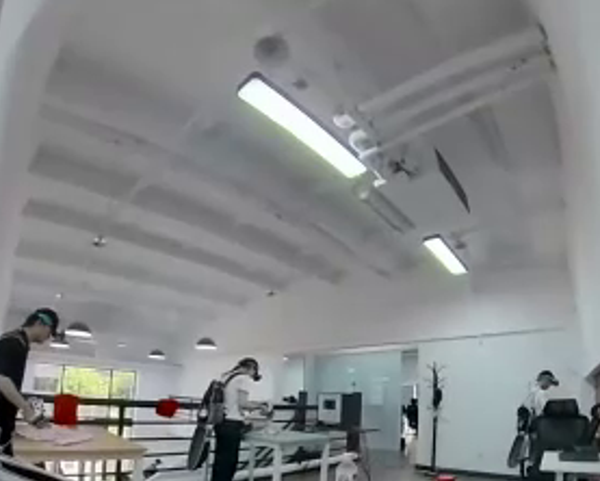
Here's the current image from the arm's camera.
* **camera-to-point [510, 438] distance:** 3.8 m
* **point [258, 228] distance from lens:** 5.1 m
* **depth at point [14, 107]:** 1.8 m
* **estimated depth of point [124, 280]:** 5.5 m
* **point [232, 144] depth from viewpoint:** 3.3 m
